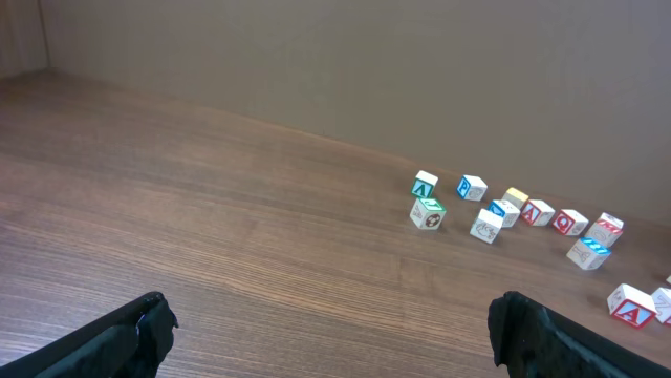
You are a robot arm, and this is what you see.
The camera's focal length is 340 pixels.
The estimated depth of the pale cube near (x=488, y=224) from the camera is 438 millimetres.
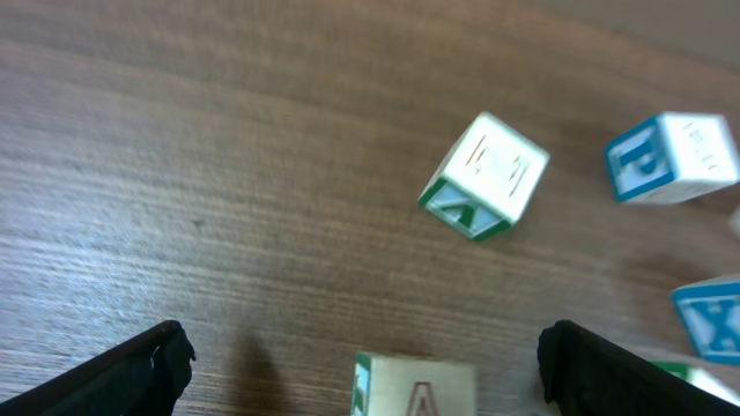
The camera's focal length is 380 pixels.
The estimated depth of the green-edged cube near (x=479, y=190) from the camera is 128 millimetres.
